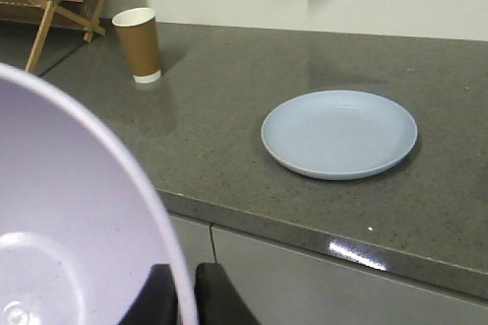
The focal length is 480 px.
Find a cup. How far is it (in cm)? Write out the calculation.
Location: (135, 25)
Endpoints: (132, 9), (141, 82)
Size in the image = √((141 - 132)² + (82 - 9)²) = 74 px
Actual size ≈ 15.2 cm
Distance from the camera = focal length · actual size / size in the image = 480 · 15.2 / 74 = 98.6 cm
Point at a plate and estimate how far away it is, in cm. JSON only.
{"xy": [336, 134], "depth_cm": 78.5}
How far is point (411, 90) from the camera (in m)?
0.862
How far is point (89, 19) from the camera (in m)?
1.267
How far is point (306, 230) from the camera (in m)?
0.650
